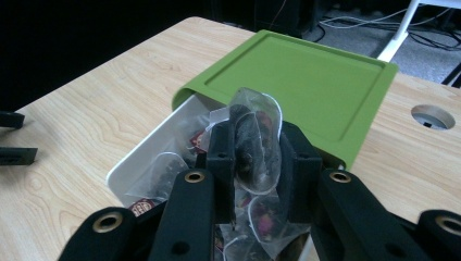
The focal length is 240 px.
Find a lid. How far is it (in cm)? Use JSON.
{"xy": [304, 76], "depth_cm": 20.3}
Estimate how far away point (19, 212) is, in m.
0.272
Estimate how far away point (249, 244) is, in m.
0.153
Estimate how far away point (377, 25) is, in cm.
170.4
